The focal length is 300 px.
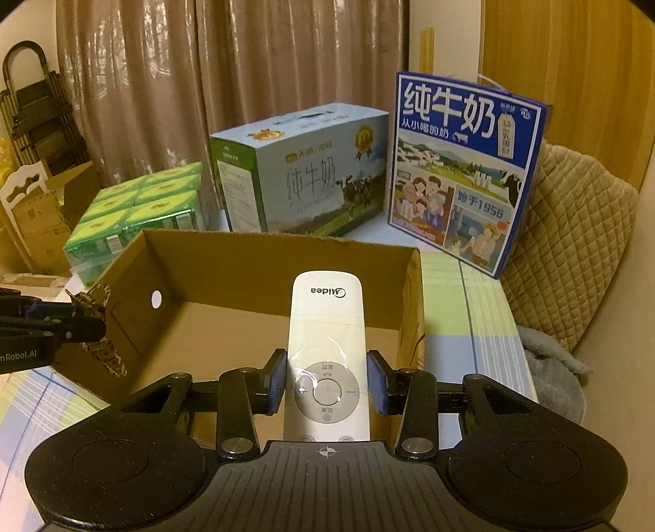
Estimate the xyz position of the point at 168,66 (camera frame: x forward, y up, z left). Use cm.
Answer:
(107.6, 95.1, 73.9)

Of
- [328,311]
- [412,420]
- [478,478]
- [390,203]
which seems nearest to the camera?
[478,478]

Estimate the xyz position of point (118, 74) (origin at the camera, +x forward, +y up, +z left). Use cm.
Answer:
(105.9, 99.9, 105.4)

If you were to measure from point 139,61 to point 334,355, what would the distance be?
1.68 m

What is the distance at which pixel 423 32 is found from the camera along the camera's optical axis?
25.69 inches

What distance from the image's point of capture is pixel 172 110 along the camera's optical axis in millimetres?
1225

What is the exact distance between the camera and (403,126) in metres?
0.43

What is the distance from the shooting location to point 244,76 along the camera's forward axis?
110.9cm

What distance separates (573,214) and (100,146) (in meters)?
2.10

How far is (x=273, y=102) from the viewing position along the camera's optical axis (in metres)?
1.24

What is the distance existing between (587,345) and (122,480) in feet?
3.27

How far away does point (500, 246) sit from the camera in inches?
15.93

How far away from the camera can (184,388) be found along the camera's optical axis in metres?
0.08

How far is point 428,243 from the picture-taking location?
1.670ft

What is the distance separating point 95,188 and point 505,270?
1.39 meters

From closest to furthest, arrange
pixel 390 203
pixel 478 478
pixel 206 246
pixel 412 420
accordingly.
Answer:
pixel 478 478, pixel 412 420, pixel 206 246, pixel 390 203

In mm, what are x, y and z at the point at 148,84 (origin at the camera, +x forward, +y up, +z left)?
(1127, 908, 873)

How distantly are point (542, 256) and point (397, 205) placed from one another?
1.048 ft

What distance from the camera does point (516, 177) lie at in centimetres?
33.7

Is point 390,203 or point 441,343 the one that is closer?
point 441,343

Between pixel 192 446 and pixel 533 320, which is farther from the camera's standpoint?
pixel 533 320

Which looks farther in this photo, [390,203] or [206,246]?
[390,203]

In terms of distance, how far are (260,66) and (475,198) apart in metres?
1.18
